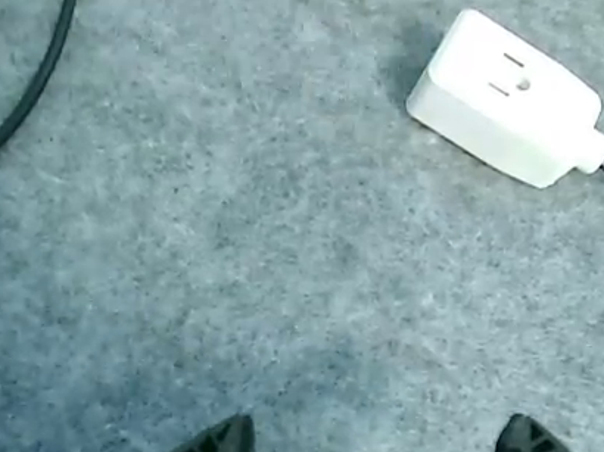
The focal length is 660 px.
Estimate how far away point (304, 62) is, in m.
0.197
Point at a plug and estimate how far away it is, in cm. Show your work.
Position in the image: (492, 94)
Endpoints: (433, 56), (602, 164)
Size in pixels = sqrt((602 - 433)**2 + (164 - 56)**2) = 201 px
Actual size ~ 5.7 cm
Distance from the camera = focal length * actual size / size in pixels = 660 * 5.7 / 201 = 18.7 cm
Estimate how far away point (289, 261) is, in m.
0.174
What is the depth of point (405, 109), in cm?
19.8
